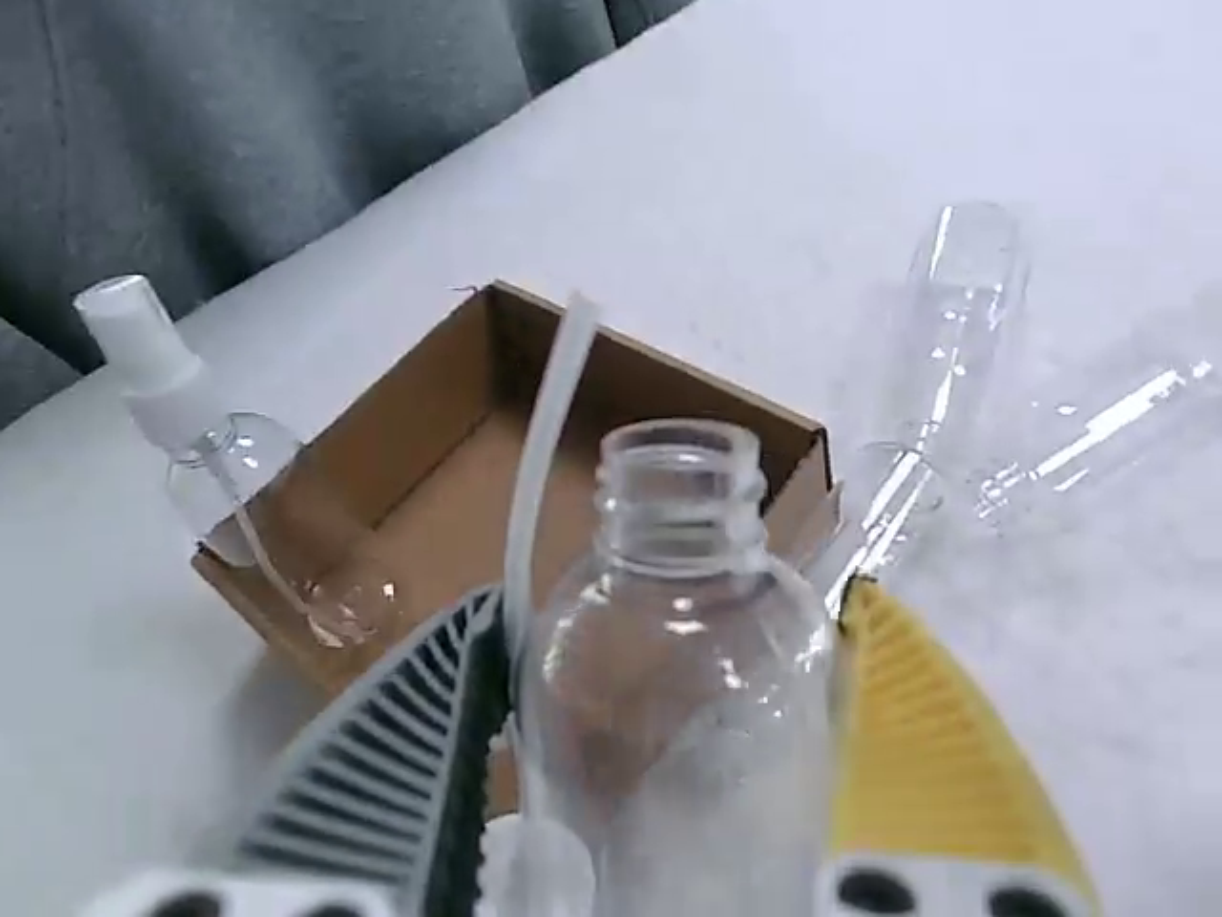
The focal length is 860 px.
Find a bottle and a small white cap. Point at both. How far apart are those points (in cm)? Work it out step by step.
Bottle: pixel (243, 486), depth ≈ 23.3 cm
Small white cap: pixel (172, 396), depth ≈ 22.0 cm
Offset in the image plane ≈ 2.6 cm
Depth offset = 23.3 − 22.0 = 1.3 cm
Straight-line distance = √(offset in the image plane² + depth offset²) = √(2.6² + 1.3²) = 2.9 cm
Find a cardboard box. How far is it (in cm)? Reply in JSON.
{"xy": [422, 457], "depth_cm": 32.2}
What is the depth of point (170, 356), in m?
0.216
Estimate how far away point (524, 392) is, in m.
0.339
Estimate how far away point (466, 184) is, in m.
0.418
